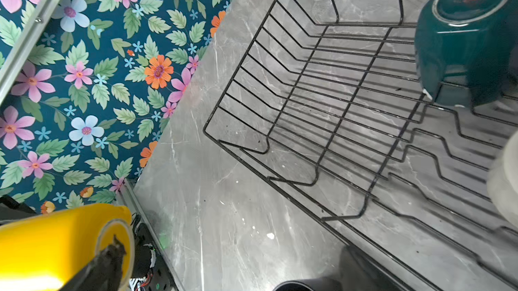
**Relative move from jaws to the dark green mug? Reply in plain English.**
Travel 8.1 inches right, 2.4 inches up and 5.5 inches forward.

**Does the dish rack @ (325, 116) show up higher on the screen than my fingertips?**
Yes.

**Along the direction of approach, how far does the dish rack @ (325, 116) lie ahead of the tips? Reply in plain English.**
11.7 inches along the approach axis.

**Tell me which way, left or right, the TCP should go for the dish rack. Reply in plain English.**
It's right for the dish rack.

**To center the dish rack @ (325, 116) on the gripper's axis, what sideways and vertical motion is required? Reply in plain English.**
The sideways and vertical offset from the gripper's axis to the dish rack @ (325, 116) is 6.7 inches right and 3.1 inches down.

